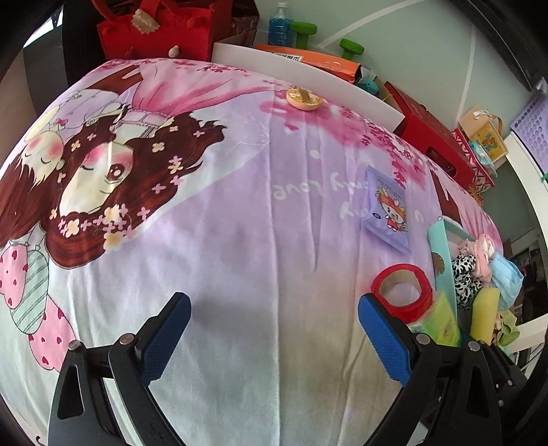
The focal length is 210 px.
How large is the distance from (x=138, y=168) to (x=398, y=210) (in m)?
0.262

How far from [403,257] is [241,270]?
16.9cm

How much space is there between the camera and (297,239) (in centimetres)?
16.3

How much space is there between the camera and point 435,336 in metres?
0.110

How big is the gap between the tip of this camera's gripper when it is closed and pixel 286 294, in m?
0.016

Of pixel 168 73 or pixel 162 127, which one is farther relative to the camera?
pixel 168 73

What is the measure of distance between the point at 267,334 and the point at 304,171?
0.499 feet

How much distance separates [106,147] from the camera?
146mm

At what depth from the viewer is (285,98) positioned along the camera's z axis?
262 mm

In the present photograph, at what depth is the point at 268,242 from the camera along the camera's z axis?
155mm

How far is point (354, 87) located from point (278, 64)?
148 millimetres

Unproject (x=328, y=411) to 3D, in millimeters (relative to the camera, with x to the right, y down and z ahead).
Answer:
(40, 128, 111)

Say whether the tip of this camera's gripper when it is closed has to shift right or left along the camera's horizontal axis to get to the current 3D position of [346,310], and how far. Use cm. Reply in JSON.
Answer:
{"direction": "right", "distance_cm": 5.8}

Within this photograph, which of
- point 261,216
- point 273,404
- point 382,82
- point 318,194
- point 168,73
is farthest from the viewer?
point 382,82

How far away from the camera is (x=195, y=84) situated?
227mm

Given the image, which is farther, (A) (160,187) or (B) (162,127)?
(B) (162,127)

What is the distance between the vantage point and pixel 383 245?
191mm

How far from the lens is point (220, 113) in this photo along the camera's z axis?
0.682 feet

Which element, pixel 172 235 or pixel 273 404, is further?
pixel 172 235

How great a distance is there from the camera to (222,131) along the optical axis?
19.4 cm

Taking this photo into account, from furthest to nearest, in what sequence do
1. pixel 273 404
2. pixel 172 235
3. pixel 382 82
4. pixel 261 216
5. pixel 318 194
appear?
pixel 382 82 > pixel 318 194 > pixel 261 216 > pixel 172 235 > pixel 273 404

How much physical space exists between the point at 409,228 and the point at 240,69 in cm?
36.9

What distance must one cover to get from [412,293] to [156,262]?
0.232 metres

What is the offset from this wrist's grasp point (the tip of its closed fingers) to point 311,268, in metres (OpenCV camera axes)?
(0.029, -0.010, 0.026)

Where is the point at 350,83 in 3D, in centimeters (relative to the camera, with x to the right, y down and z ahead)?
(14.6, -28.8, 30.0)

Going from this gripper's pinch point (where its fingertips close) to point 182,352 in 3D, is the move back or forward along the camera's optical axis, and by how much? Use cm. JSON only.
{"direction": "back", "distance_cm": 2.3}

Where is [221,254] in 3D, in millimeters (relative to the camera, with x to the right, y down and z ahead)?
(-36, 12, 141)
